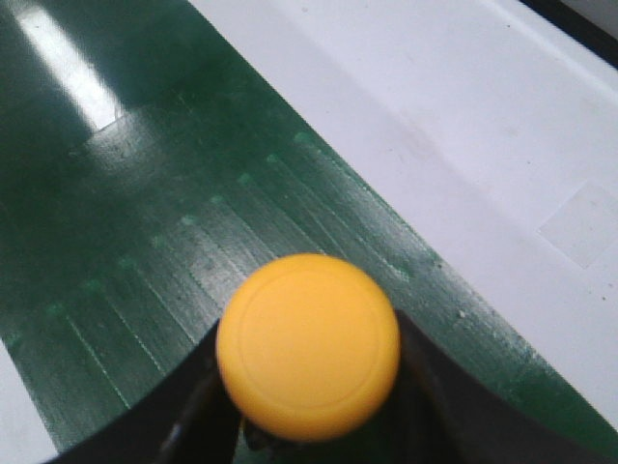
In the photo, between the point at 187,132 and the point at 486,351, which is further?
the point at 187,132

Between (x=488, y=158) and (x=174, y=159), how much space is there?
0.589 feet

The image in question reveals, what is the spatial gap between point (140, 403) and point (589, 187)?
27.1 cm

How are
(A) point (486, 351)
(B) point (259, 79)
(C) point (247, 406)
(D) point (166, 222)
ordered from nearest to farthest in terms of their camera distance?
(C) point (247, 406) → (A) point (486, 351) → (D) point (166, 222) → (B) point (259, 79)

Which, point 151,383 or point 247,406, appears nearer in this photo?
point 247,406

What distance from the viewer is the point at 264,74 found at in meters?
0.314

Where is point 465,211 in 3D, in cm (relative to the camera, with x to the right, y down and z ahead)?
(8.9, -0.5, 26.6)

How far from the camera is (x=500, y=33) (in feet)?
1.044

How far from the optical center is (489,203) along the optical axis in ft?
0.877

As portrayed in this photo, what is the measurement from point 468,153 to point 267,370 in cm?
22.8

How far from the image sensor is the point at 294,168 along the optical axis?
7.89 inches

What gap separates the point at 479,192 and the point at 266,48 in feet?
0.553

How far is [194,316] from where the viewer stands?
17.6 centimetres

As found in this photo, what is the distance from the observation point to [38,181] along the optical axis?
0.205m

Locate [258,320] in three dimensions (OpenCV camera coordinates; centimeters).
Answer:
(-1.0, 2.0, 9.5)

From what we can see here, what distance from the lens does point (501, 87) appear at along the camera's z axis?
30.0 cm

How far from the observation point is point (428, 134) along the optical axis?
288 mm
